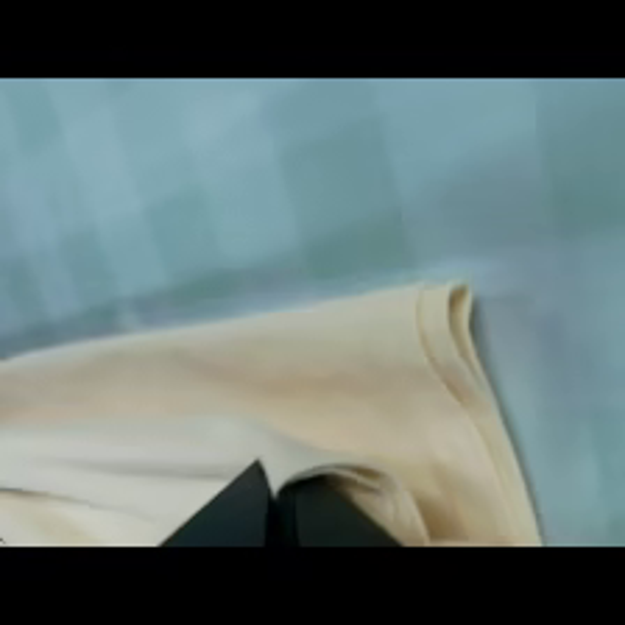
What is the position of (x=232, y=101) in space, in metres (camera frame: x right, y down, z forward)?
(-0.012, -0.077, 0.200)

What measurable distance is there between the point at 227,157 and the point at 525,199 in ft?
0.324

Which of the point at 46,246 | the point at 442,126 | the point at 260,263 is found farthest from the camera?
the point at 46,246

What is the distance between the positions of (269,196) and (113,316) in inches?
5.04

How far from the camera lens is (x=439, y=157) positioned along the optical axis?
0.164 metres

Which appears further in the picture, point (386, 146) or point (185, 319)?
point (185, 319)

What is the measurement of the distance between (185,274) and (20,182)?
0.118 metres

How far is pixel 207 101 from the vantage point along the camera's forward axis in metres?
0.207

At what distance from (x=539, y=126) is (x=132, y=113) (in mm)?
151

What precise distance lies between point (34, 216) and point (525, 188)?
242mm

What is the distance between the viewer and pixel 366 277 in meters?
0.194

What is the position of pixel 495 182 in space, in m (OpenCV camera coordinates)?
(0.055, -0.040, 0.157)

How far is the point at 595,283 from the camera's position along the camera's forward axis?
14.9cm

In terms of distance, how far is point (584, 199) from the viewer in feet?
0.474

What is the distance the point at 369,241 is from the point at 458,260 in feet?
0.094

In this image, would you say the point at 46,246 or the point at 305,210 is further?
the point at 46,246

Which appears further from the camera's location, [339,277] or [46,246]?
[46,246]

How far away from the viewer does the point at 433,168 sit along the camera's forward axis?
167mm

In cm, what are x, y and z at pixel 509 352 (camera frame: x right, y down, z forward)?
(6.3, 0.2, 17.1)

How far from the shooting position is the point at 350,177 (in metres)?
0.183

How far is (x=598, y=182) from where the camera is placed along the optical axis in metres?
0.142

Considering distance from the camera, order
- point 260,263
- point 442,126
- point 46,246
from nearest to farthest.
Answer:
1. point 442,126
2. point 260,263
3. point 46,246

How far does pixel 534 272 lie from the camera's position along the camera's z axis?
0.519ft
